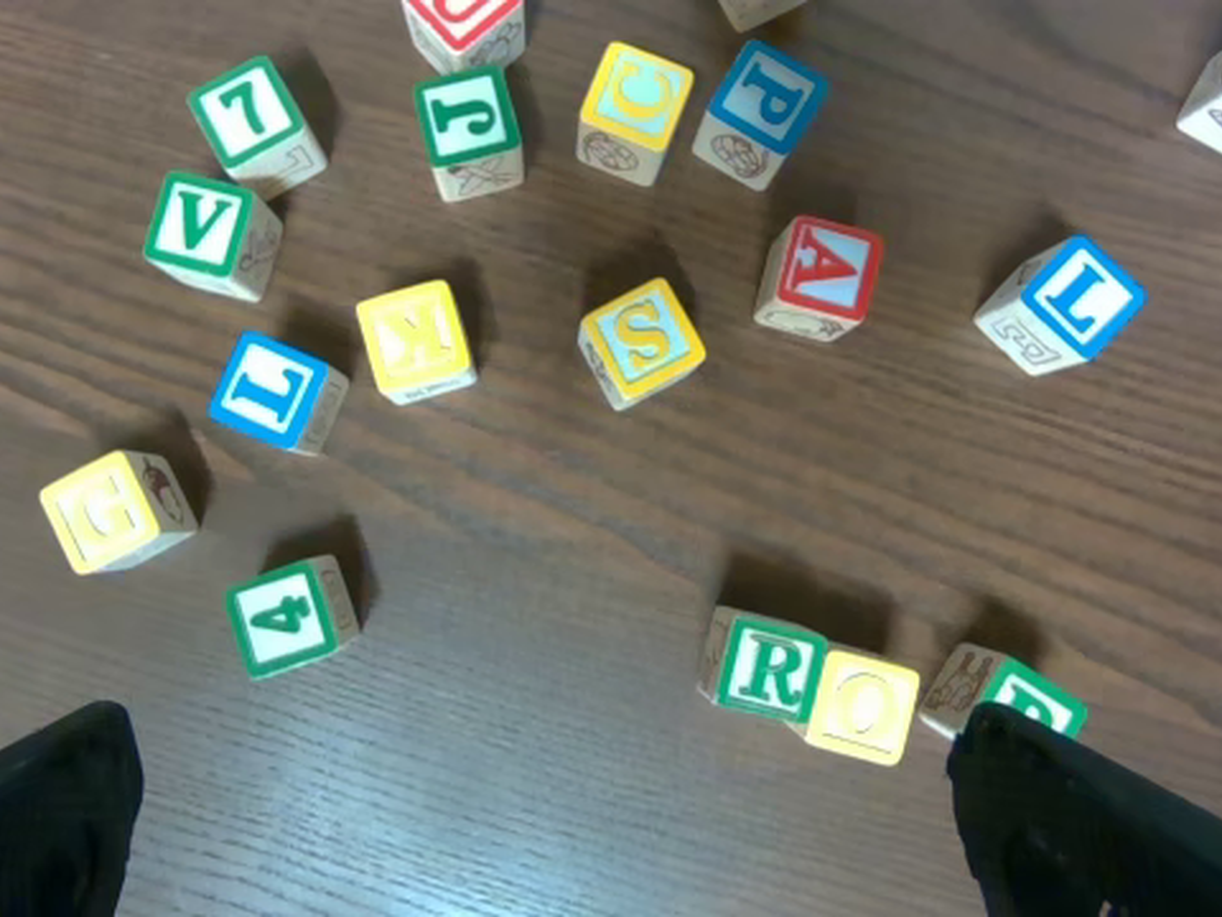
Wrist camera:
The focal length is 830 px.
the yellow-topped cube seen at x=421, y=360 span across (cm): 3.0
depth reading for the yellow-faced block seen at x=869, y=686 (cm): 25.1
direct distance the yellow-topped cube seen at x=421, y=360–the yellow-faced block seen at x=869, y=686 (cm): 17.0
width of the yellow-faced block seen at x=869, y=686 in scene (cm): 2.9
